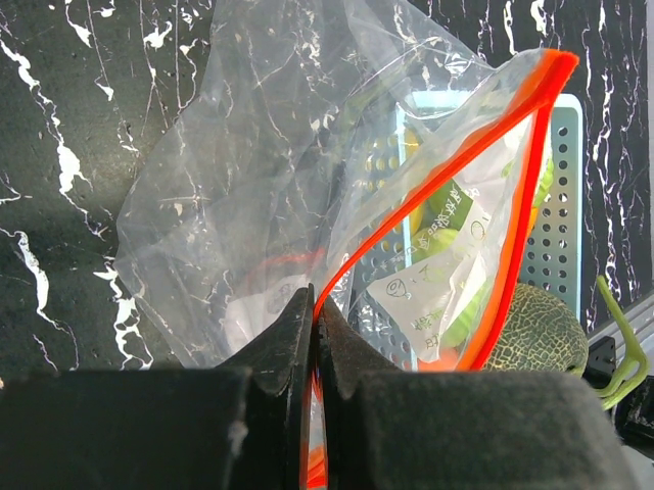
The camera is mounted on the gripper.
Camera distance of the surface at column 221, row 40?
27.5 centimetres

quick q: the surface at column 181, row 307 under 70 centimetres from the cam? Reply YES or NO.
YES

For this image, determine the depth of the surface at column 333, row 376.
7.3 centimetres

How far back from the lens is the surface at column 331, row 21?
31.4 centimetres

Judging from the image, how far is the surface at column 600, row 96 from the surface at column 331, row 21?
39.7 centimetres

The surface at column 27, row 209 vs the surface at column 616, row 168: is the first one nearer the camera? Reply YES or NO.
YES

